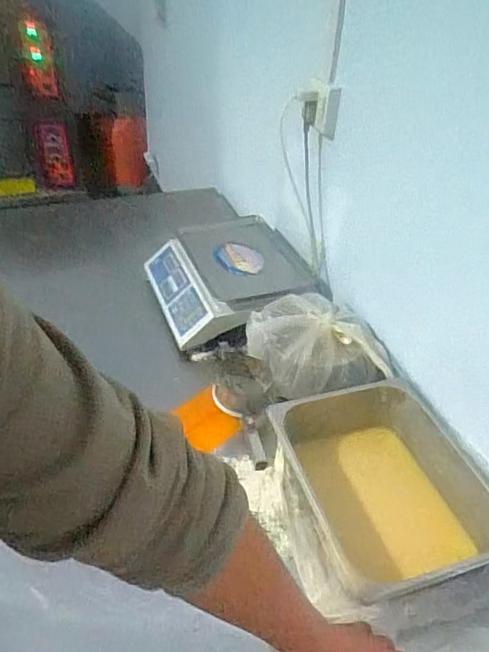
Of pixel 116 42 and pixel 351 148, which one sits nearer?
pixel 351 148

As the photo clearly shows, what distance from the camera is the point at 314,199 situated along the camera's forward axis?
122.6 centimetres

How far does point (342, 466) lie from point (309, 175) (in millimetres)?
661

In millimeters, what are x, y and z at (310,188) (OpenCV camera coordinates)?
(158, -330, 1226)

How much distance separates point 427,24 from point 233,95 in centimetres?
59.0

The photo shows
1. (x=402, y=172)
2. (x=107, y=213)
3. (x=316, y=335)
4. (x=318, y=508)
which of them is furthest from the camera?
(x=107, y=213)

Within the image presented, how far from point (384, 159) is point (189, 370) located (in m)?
0.589

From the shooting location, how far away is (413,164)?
995mm

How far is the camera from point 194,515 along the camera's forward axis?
15.20 inches

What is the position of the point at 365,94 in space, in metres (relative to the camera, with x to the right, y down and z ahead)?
(0.222, -0.422, 0.931)

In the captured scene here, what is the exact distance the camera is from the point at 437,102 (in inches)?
33.19

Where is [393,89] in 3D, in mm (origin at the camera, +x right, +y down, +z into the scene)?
(256, -408, 877)

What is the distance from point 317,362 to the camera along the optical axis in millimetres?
934

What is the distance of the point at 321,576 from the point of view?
0.725m

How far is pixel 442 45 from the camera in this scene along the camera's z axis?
702 mm

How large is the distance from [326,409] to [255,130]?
68.1cm

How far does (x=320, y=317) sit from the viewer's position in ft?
3.140

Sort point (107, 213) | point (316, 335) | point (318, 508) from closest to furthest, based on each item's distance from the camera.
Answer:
point (318, 508) → point (316, 335) → point (107, 213)

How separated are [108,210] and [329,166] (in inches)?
25.89

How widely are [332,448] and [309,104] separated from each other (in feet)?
2.222

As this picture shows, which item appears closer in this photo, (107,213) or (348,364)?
(348,364)

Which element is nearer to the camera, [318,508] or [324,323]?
[318,508]

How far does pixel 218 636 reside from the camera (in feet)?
2.320
